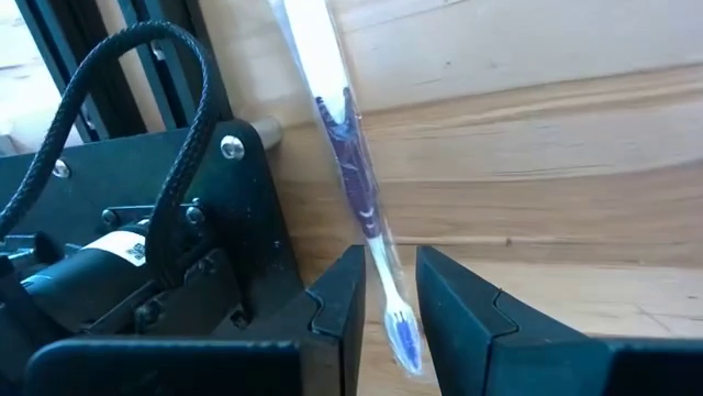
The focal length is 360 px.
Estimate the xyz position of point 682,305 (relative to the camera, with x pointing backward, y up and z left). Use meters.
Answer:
(-0.122, -0.036, -0.114)

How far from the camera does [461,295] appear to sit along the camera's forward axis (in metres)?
0.070

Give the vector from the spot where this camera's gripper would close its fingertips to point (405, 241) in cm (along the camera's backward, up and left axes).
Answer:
(-3.7, 0.2, -1.1)

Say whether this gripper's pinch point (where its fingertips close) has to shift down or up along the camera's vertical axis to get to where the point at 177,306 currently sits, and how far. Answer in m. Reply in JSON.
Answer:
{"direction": "down", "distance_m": 0.020}

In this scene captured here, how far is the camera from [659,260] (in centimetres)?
11.8

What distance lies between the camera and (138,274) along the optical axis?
130 mm

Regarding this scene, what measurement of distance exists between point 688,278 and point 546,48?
0.091m

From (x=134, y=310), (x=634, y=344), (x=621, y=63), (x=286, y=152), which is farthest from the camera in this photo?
(x=286, y=152)

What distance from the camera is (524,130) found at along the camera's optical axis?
0.114 m

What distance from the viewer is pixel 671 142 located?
0.337 ft

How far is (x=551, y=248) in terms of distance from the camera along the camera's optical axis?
0.420 ft

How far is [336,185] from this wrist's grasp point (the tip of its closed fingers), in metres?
0.044

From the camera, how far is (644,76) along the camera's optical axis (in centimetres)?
9.8

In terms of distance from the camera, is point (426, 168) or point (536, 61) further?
point (426, 168)

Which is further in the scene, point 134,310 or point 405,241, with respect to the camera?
point 405,241

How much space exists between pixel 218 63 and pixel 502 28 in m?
0.101

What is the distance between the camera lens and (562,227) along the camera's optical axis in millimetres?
123

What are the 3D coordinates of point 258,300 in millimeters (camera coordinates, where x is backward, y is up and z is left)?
(-159, -45, 43)

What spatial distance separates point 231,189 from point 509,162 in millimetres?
102

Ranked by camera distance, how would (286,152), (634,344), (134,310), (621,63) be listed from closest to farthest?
(634,344) → (621,63) → (134,310) → (286,152)

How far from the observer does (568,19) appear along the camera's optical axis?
3.86 inches

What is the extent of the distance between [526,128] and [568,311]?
0.248 feet

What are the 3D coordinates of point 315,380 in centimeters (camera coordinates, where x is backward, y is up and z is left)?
(-3.9, -2.0, 0.4)

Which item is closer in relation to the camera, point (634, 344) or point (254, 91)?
point (634, 344)

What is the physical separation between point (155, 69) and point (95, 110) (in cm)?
4.0

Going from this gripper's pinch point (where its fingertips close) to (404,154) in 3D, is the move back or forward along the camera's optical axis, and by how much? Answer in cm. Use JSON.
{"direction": "forward", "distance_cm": 2.1}

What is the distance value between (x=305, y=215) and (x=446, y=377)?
93 mm
